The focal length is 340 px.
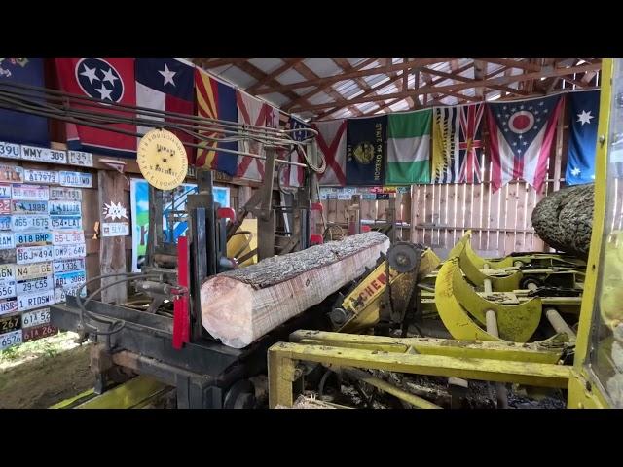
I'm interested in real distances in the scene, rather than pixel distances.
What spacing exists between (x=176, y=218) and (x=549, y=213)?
4.70m

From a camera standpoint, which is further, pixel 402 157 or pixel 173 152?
pixel 402 157

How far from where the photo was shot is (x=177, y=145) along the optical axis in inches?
90.1

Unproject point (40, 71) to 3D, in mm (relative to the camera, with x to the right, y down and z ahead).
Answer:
(-3537, -2114, 4371)

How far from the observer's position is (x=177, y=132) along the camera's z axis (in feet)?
19.7

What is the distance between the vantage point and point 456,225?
399 inches

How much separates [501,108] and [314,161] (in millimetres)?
7505

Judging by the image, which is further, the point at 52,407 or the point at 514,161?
the point at 514,161

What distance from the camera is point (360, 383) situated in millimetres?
2666

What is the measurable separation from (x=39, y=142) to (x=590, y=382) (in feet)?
18.8

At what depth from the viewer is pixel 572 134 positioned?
8508 millimetres

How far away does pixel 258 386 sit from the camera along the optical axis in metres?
2.12

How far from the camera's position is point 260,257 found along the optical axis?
3.59 m

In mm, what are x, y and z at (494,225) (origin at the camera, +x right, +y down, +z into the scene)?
(5288, -238, 9656)

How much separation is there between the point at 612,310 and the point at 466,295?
143 centimetres

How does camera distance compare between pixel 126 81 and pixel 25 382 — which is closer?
pixel 25 382

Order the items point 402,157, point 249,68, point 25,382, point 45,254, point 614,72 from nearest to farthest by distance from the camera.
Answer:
point 614,72 < point 25,382 < point 45,254 < point 249,68 < point 402,157

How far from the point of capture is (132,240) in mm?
5727

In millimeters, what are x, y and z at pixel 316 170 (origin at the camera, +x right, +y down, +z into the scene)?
(60, -705, 3760)

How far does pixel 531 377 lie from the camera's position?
4.51ft

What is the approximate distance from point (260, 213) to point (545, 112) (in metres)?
8.76

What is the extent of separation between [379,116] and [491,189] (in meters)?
3.85

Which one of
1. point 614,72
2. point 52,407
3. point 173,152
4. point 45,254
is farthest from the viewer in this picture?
point 45,254
